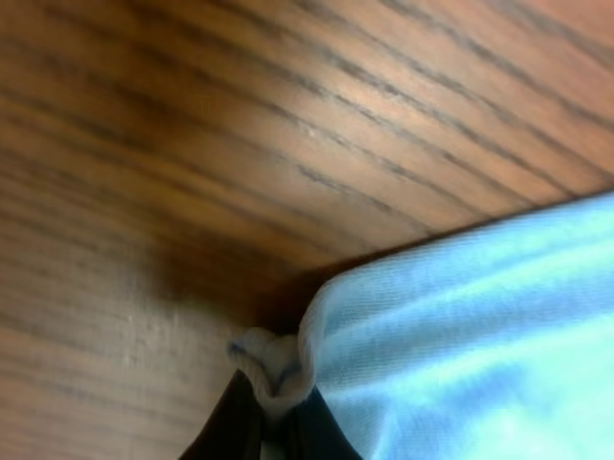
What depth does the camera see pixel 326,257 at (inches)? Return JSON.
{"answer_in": 3.7}

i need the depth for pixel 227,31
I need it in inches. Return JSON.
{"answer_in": 3.0}

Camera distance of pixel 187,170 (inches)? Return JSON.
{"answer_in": 3.3}

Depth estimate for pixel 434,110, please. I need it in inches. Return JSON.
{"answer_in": 3.4}

